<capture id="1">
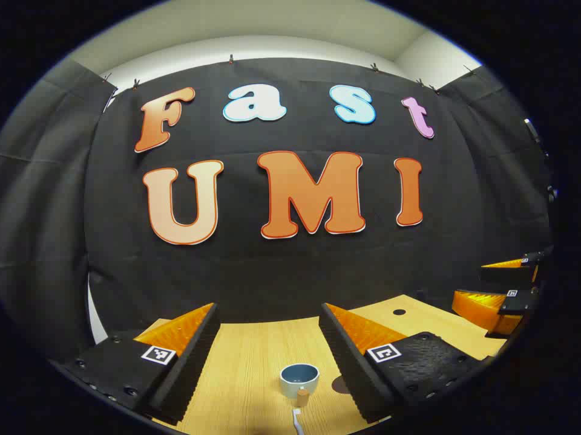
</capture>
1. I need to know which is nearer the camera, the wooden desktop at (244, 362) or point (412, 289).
wooden desktop at (244, 362)
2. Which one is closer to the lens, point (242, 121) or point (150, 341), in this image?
point (150, 341)
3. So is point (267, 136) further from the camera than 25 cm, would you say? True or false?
true
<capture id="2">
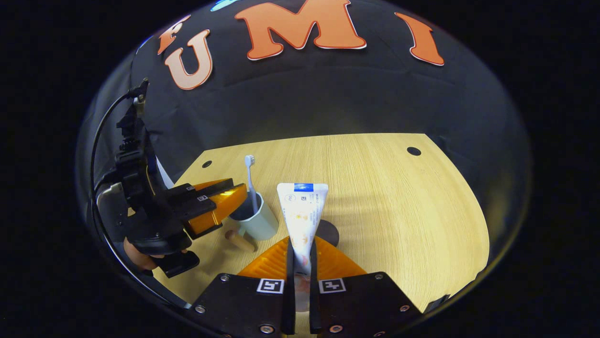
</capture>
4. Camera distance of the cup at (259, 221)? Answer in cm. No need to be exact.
25
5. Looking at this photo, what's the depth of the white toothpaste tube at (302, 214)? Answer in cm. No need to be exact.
12
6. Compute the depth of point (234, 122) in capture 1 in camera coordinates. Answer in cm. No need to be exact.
52
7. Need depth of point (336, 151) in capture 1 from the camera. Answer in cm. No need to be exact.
56
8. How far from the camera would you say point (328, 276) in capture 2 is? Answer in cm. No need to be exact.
7
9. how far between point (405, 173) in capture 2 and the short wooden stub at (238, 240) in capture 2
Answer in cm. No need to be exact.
44
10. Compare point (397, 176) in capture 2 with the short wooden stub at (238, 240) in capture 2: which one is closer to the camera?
short wooden stub at (238, 240) in capture 2
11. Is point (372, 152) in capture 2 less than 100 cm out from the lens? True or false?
true
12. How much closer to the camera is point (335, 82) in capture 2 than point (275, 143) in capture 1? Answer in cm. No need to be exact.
14
